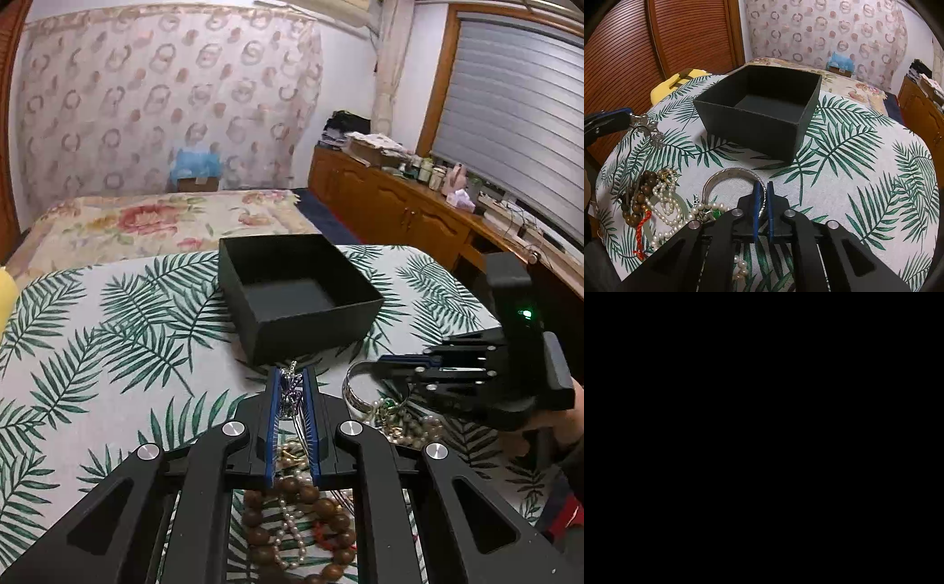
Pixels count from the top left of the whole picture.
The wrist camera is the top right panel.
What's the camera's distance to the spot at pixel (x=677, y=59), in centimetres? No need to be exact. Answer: 63
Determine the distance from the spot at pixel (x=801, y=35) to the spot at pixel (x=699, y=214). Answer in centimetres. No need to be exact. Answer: 212
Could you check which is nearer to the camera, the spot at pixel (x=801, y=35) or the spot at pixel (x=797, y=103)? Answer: spot at pixel (x=797, y=103)
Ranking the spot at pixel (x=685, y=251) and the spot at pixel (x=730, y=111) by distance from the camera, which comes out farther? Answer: spot at pixel (x=730, y=111)
